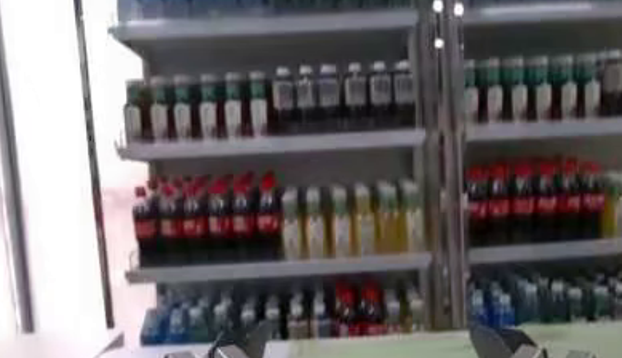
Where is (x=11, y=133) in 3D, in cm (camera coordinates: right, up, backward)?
(-123.3, 18.5, -224.4)

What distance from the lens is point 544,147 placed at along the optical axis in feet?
5.944

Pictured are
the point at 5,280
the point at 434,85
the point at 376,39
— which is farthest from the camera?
the point at 5,280

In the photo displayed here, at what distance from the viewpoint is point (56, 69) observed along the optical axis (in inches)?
88.50

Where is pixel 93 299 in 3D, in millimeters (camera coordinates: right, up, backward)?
(-947, -529, -2318)

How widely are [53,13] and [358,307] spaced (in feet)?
5.671

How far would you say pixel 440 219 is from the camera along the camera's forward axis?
1465mm

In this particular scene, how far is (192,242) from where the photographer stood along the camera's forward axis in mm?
1557

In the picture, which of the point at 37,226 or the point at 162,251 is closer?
the point at 162,251

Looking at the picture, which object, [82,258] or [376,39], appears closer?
[376,39]

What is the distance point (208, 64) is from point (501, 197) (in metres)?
1.059

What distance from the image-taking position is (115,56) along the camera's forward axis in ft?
6.491

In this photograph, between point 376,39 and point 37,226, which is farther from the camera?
point 37,226

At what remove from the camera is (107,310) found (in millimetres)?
1464

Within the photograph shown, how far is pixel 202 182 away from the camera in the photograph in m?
1.727

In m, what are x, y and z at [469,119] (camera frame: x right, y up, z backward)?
(0.464, 0.174, -1.531)

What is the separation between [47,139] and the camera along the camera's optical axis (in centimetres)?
227.9

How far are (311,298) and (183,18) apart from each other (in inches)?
36.71

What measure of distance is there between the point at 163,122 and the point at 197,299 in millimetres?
589

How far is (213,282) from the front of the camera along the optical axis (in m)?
1.765

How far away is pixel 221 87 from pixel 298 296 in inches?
26.95

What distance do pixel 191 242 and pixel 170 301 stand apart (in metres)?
0.305

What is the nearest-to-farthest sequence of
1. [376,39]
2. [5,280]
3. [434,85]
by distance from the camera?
1. [434,85]
2. [376,39]
3. [5,280]
